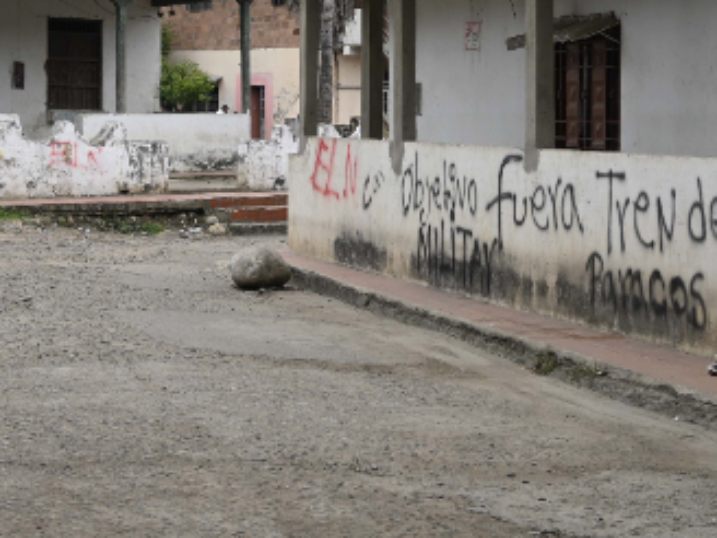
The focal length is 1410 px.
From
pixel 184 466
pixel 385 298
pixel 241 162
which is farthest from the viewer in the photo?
pixel 241 162

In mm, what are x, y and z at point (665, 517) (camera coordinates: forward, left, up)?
(5366, -1144, -923)

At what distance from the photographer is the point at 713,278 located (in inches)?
327

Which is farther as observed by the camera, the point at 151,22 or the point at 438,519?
the point at 151,22

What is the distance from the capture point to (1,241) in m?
16.1

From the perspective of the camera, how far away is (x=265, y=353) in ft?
29.8

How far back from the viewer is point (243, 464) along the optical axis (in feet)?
19.6

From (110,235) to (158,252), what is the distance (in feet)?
7.69

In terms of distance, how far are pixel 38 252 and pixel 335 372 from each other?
25.1 ft

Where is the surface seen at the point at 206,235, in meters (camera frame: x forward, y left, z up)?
(18.75, 2.02, 0.45)

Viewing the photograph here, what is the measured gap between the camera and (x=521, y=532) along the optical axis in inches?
202

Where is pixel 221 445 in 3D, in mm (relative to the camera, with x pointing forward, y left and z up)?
(6334, 610, -783)

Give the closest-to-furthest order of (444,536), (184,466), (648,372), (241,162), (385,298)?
(444,536)
(184,466)
(648,372)
(385,298)
(241,162)

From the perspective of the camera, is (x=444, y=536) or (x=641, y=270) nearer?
(x=444, y=536)

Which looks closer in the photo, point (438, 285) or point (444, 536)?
point (444, 536)

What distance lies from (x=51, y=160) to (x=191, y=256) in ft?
15.5

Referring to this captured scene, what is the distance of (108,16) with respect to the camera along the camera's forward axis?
82.6ft

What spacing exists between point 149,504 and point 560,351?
394 centimetres

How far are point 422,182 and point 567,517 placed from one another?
270 inches

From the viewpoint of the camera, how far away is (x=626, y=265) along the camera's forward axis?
9.15m

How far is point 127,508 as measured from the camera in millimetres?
5232

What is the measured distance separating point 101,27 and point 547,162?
16.6 metres

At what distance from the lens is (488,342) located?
949 cm
